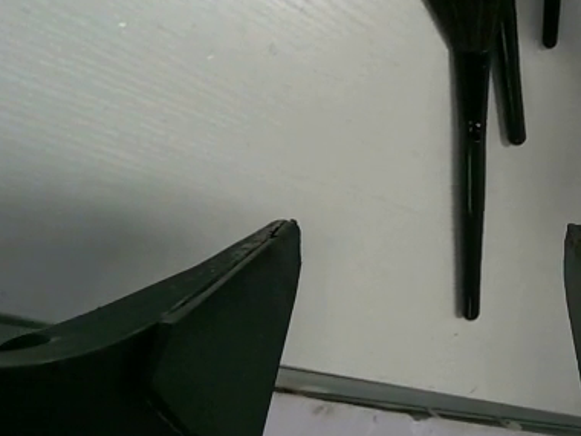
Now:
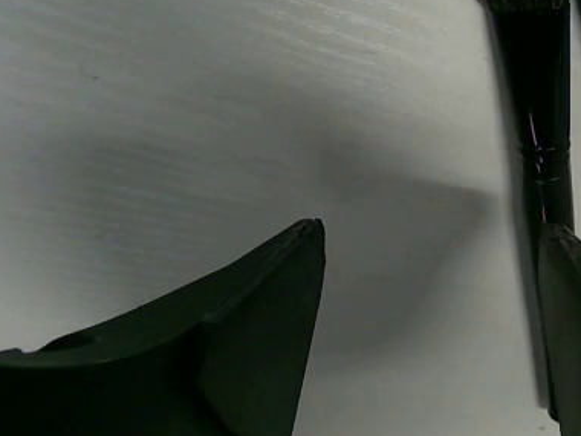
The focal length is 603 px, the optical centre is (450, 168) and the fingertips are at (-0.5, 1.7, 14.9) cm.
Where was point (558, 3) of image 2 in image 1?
[487, 49]
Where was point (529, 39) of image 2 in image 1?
[473, 65]
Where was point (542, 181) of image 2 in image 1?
[472, 140]
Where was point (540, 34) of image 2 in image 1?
[478, 64]
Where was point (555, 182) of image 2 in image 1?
[479, 144]
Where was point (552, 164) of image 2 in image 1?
[479, 133]
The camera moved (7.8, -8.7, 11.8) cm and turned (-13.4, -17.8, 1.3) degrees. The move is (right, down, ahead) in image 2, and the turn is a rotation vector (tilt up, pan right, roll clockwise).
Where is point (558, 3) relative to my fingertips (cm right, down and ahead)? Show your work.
Match in image 1: (487, 49)
Lens distortion: small
Corrected for the turn = (487, 49) rotated by (13.4, 17.8, -1.3) degrees = (693, -128)
Disparity in x = 693 - 558 = 135 px
Pixels from centre = 693 - 450 = 243 px
Depth = (focal length · move right - pixels from centre · move ahead) / disparity = (603 · 7.8 - 243 · 11.8) / 135 = (4703.4 - 2867.4) / 135 = 1836 / 135 = 13.6 cm
Right of the camera = (x - centre x) · depth / focal length = (558 - 450) · 13.6 / 603 = 2.4 cm
Down from the camera = (y - centre y) · depth / focal length = (3 - 168) · 13.6 / 603 = -3.7 cm
Offset = (right, down, depth) - fingertips = (2.4, -3.7, 13.6) - (-0.5, 1.7, 14.9) = (2.9, -5.4, -1.3) cm
If I closed now, would that point be between the fingertips? no
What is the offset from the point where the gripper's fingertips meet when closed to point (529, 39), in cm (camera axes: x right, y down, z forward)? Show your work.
Match in image 1: (473, 65)
Lens distortion: small
Corrected for the turn = (473, 65) rotated by (13.4, 17.8, -1.3) degrees = (675, -106)
Disparity in x = 675 - 529 = 146 px
Pixels from centre = 675 - 450 = 225 px
Depth = (focal length · move right - pixels from centre · move ahead) / disparity = (603 · 7.8 - 225 · 11.8) / 146 = (4703.4 - 2655) / 146 = 2048.4 / 146 = 14.0 cm
Right of the camera = (x - centre x) · depth / focal length = (529 - 450) · 14.0 / 603 = 1.8 cm
Down from the camera = (y - centre y) · depth / focal length = (39 - 168) · 14.0 / 603 = -3.0 cm
Offset = (right, down, depth) - fingertips = (1.8, -3.0, 14.0) - (-0.5, 1.7, 14.9) = (2.3, -4.7, -0.9) cm
If I closed now, would that point be between the fingertips? no
